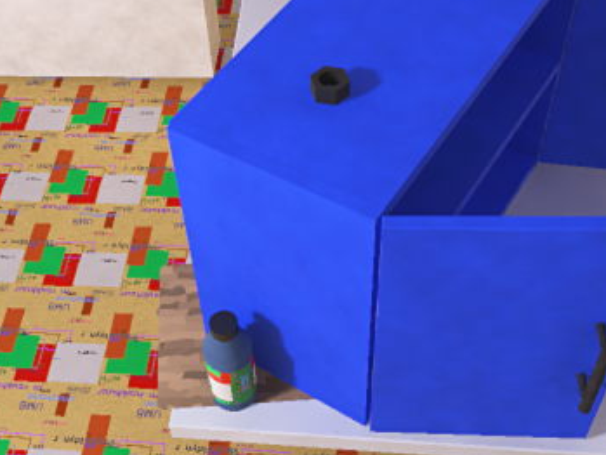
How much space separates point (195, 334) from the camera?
1.09 metres

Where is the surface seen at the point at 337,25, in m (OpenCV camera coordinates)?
(0.033, -0.198, 0.908)

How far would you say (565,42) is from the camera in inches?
42.96

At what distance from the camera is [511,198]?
1201 mm

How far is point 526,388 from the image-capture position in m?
0.92

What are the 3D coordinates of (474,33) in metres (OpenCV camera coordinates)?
(0.161, -0.184, 0.892)

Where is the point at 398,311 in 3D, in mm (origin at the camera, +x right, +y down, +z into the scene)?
(83, 75, 830)

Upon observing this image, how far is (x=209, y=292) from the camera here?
100.2cm

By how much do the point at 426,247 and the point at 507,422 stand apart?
30.7 centimetres

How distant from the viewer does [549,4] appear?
41.91 inches

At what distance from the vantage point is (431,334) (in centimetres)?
85.6

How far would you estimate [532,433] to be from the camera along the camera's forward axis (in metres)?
0.99

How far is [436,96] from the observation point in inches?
32.99
